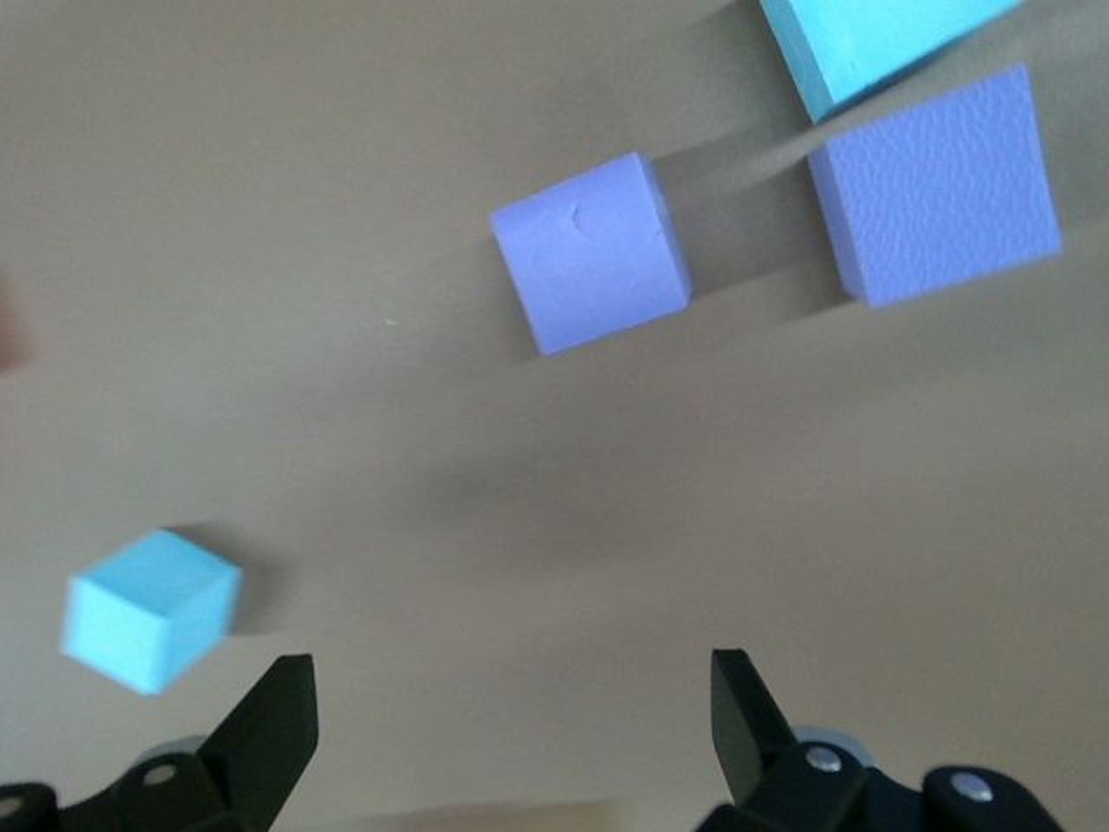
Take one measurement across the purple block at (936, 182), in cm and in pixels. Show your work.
Physical size ≈ 6.0 cm
Opposite edges: (914, 108), (966, 280)
Size in pixels = √((966 − 914)² + (280 − 108)²) = 180 px
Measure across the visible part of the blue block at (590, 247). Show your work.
Physical size ≈ 5.9 cm
Opposite edges: (565, 180), (621, 327)
Size in pixels = √((621 − 565)² + (327 − 180)²) = 157 px
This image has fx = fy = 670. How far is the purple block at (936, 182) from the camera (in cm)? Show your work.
Distance from the camera = focal length × physical size / size in pixels = 670 × 6.0 / 180 = 22.3 cm
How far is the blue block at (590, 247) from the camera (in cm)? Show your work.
Distance from the camera = focal length × physical size / size in pixels = 670 × 5.9 / 157 = 25.2 cm
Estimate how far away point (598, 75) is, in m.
0.290
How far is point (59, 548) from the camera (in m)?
0.460
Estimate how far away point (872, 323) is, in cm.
29.3
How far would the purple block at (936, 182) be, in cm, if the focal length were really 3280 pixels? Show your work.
Distance from the camera = focal length × physical size / size in pixels = 3280 × 6.0 / 180 = 109.3 cm
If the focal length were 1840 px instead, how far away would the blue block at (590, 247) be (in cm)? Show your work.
Distance from the camera = focal length × physical size / size in pixels = 1840 × 5.9 / 157 = 69.1 cm
